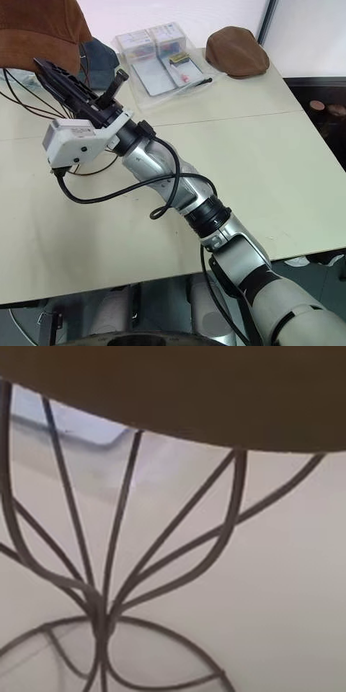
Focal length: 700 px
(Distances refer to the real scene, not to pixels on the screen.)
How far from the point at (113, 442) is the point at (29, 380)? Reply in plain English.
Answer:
Best guess: 42.1 cm.
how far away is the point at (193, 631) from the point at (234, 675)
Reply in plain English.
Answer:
Estimated: 3.8 cm.
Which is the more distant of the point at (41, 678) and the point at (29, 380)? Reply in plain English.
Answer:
The point at (41, 678) lies farther out.
